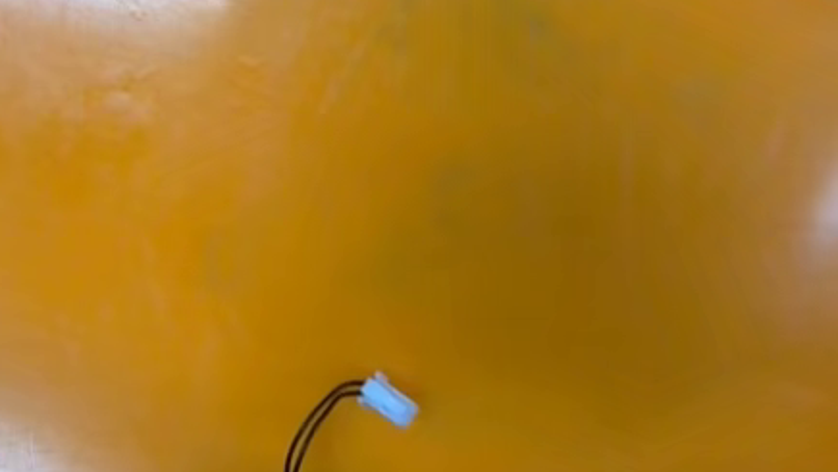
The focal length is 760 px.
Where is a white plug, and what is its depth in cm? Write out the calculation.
Location: (386, 401)
Edges: (365, 384), (410, 423)
Span in the image = sqrt((410 - 365)^2 + (423 - 384)^2) = 60 px
Actual span ≈ 1.0 cm
Depth = focal length * actual span / span in the image = 760 * 1.0 / 60 = 12.7 cm
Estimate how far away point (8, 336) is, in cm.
12.1
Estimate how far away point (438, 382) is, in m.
0.12
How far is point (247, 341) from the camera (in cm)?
12.2
